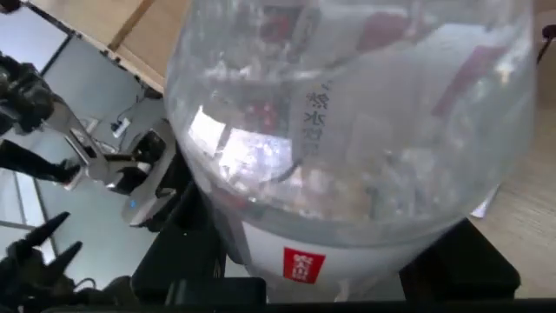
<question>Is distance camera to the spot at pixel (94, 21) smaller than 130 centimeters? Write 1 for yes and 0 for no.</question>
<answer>1</answer>
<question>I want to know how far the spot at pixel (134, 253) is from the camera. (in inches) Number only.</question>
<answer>63.9</answer>
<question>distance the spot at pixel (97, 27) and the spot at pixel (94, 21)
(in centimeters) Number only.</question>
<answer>3.0</answer>
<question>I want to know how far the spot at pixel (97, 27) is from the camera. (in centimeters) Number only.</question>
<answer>57.8</answer>
